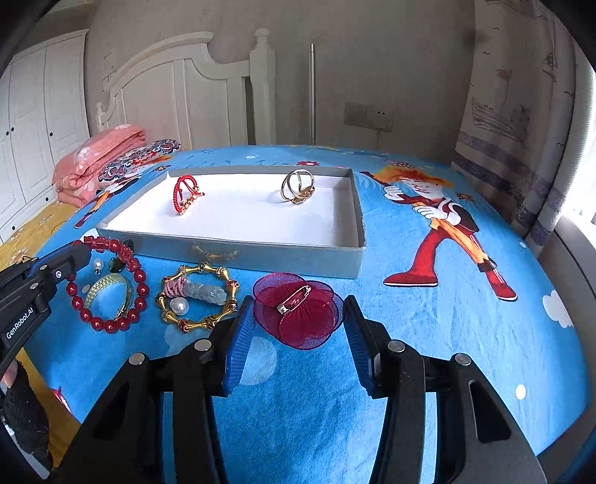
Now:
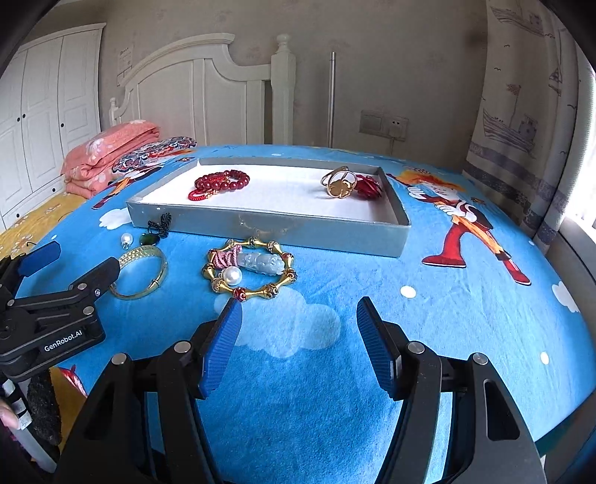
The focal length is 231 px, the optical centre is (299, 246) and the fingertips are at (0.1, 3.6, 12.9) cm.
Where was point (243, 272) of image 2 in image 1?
[191, 302]
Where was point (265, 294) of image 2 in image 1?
[206, 327]
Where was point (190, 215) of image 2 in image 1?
[149, 240]
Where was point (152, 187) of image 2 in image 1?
[119, 210]
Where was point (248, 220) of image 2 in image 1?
[200, 245]
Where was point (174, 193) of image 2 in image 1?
[140, 213]
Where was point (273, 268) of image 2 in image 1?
[214, 301]
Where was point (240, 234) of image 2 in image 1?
[193, 258]
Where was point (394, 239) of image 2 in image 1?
[346, 262]
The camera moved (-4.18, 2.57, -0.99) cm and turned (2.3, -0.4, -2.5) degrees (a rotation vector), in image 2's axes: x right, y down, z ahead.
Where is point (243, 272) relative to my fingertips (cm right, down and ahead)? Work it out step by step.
In image 1: (191, 302)
Lens distortion: too large to triangulate
Depth by eye ≈ 17.3 cm
Right of the camera = (x - centre x) * depth / focal length = (243 - 299) * 17.3 / 231 = -4.2 cm
Down from the camera = (y - centre y) * depth / focal length = (272 - 246) * 17.3 / 231 = 1.9 cm
Offset = (right, down, depth) - fingertips = (-4.2, 1.9, 17.3) - (0.1, 3.6, 12.9) = (-4.3, -1.7, 4.4) cm
Between the fingers? no
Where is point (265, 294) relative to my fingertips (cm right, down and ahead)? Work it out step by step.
In image 1: (206, 327)
Lens distortion: too large to triangulate
Depth by eye ≈ 15.1 cm
Right of the camera = (x - centre x) * depth / focal length = (265 - 299) * 15.1 / 231 = -2.2 cm
Down from the camera = (y - centre y) * depth / focal length = (294 - 246) * 15.1 / 231 = 3.1 cm
Offset = (right, down, depth) - fingertips = (-2.2, 3.1, 15.1) - (0.1, 3.6, 12.9) = (-2.3, -0.5, 2.2) cm
Between the fingers? no
